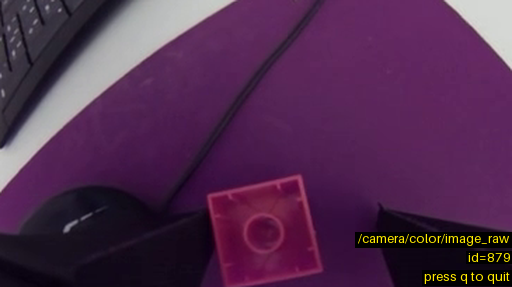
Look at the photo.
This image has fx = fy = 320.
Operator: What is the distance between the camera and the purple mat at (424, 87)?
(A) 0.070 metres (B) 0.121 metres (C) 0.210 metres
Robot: B
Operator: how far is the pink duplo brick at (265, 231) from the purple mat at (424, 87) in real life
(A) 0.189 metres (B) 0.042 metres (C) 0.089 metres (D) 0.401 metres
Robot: C
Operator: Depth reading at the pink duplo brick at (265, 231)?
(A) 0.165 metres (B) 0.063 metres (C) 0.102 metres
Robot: C
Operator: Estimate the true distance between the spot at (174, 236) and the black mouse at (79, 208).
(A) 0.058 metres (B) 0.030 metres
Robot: A
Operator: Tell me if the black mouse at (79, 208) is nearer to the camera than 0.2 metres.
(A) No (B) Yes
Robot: B
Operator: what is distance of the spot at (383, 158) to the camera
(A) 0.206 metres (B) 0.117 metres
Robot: B
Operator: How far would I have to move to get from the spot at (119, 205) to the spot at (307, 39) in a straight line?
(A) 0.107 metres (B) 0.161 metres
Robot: A
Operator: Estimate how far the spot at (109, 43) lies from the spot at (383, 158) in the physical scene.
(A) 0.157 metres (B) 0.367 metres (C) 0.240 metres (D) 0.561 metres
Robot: A
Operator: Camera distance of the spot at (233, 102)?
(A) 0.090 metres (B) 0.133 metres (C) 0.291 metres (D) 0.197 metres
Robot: B
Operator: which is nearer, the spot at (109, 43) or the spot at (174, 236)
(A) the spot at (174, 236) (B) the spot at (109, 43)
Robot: A
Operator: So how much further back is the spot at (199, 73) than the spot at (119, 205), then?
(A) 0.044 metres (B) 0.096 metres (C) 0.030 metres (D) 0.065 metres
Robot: C
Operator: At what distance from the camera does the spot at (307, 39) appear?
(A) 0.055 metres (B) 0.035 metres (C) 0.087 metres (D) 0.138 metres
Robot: D
